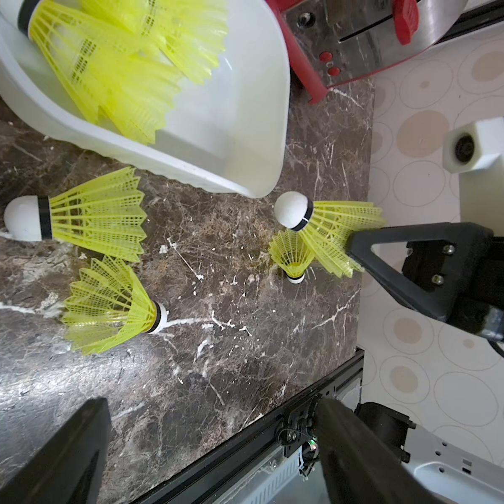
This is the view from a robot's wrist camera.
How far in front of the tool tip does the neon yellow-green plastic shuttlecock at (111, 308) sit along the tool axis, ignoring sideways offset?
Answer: About 12.3 centimetres.
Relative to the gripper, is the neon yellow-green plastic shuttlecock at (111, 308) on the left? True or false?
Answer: true
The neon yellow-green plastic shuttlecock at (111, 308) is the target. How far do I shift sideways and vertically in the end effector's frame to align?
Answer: 8.2 centimetres left, then 5.5 centimetres down.
